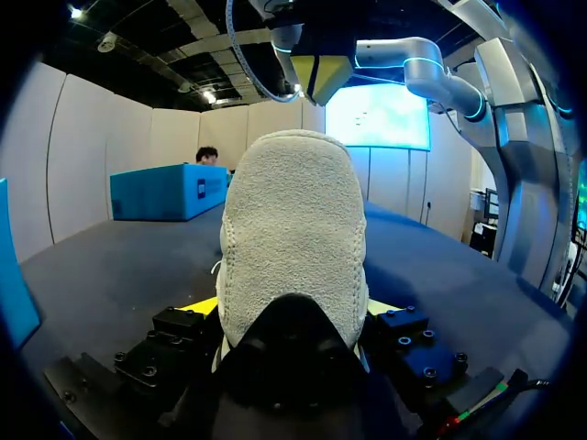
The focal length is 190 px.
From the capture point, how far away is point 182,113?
2.12 metres

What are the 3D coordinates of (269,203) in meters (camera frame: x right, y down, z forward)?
(-0.011, -0.010, 0.093)

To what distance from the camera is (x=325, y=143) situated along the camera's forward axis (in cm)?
9.8

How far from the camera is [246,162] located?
97 millimetres

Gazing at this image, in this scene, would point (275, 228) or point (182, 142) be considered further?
point (182, 142)

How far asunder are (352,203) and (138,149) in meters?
2.64

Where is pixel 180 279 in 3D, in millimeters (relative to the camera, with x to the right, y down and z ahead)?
(-124, 61, 185)

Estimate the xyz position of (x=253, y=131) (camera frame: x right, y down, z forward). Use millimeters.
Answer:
(-503, -1229, 2320)

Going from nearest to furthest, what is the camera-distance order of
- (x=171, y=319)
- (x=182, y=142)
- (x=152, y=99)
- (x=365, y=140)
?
(x=171, y=319), (x=365, y=140), (x=182, y=142), (x=152, y=99)

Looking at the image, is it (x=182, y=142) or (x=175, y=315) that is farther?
(x=182, y=142)

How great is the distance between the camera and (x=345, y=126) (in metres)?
1.69

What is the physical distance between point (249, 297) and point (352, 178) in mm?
80

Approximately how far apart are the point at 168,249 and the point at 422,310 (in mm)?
341

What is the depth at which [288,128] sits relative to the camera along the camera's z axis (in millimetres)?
2172

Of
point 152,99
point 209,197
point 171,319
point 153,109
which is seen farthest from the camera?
point 152,99

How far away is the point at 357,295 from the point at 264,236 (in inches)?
2.10

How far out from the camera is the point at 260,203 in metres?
0.09

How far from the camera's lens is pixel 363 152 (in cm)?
204.1

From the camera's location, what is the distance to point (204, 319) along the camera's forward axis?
0.08m

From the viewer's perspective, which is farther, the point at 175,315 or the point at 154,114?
the point at 154,114

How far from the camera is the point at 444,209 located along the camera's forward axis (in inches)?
78.03

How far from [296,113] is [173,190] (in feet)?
7.02

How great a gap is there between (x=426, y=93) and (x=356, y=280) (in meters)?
0.55
